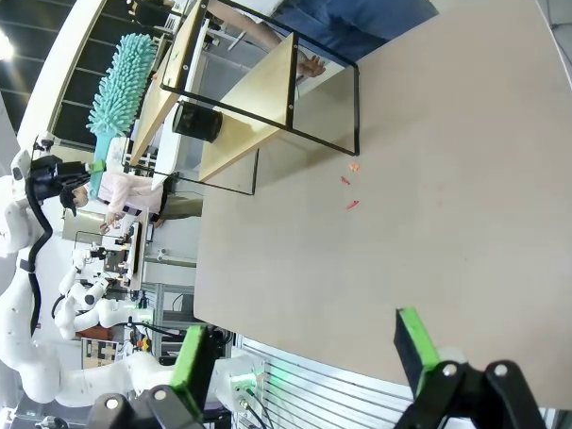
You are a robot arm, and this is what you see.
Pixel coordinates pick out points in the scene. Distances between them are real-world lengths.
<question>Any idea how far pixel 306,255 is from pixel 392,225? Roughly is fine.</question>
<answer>22 cm</answer>
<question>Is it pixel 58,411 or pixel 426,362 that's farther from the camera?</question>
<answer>Pixel 58,411</answer>
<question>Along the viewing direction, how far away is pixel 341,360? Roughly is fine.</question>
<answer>55 cm</answer>
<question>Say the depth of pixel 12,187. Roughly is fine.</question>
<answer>57 cm</answer>
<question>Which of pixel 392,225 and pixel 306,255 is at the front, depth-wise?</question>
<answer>Pixel 392,225</answer>
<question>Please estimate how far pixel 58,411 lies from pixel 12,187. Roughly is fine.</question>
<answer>555 cm</answer>
